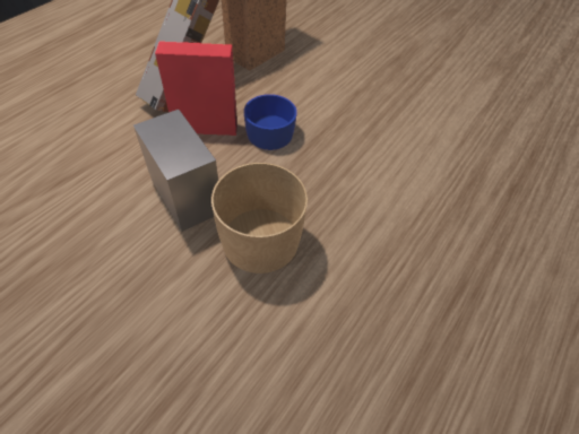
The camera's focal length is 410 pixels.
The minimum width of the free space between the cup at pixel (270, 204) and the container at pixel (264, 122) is 8.6 cm.
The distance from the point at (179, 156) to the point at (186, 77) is 11.9 cm.
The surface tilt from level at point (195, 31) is 90 deg.
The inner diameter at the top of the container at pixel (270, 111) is 5.9 cm.
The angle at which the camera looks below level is 54 deg.
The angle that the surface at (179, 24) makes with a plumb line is 41 deg.
